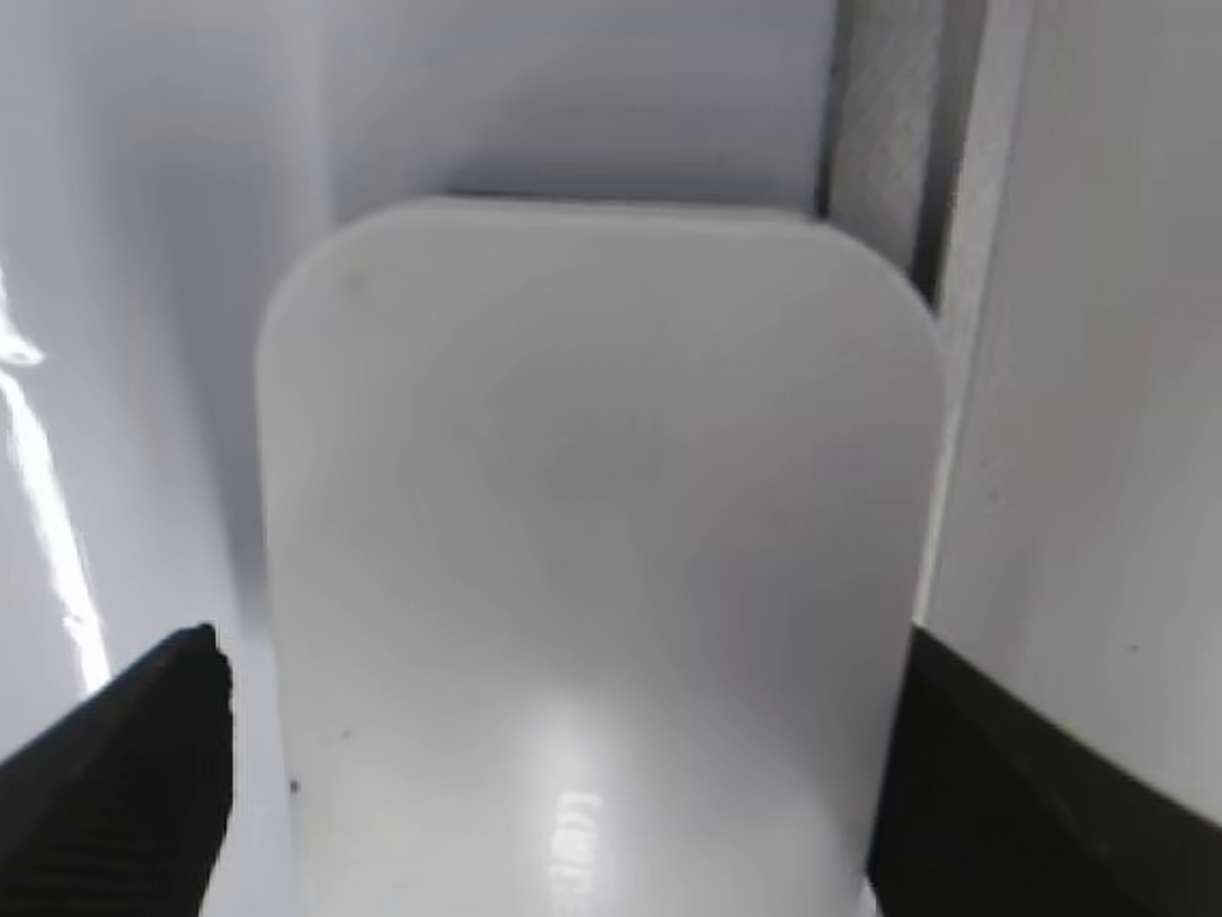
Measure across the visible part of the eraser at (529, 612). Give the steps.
True size: about 6.1 cm
Edges: (272, 612), (911, 612)
Size in pixels = 911 - 272 = 639 px
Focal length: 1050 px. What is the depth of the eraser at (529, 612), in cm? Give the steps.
Depth = focal length * true size / size in pixels = 1050 * 6.1 / 639 = 10.0 cm
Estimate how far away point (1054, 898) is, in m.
0.076
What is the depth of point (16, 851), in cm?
7.6
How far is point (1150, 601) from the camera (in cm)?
14.0
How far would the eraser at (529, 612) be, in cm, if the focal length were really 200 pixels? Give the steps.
Depth = focal length * true size / size in pixels = 200 * 6.1 / 639 = 1.9 cm
